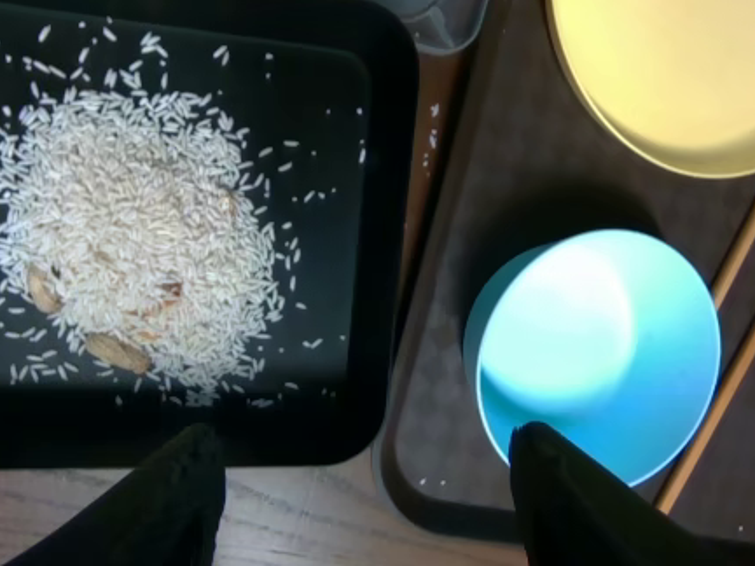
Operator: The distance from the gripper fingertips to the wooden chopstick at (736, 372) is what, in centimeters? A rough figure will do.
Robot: Looks like 31cm.
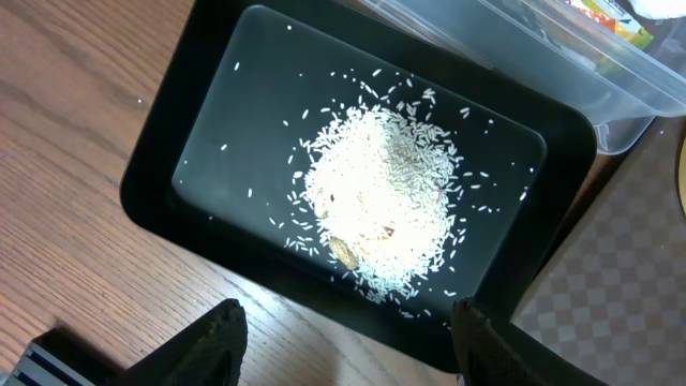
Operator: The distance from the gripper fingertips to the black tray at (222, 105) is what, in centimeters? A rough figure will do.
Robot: Looks like 22cm.
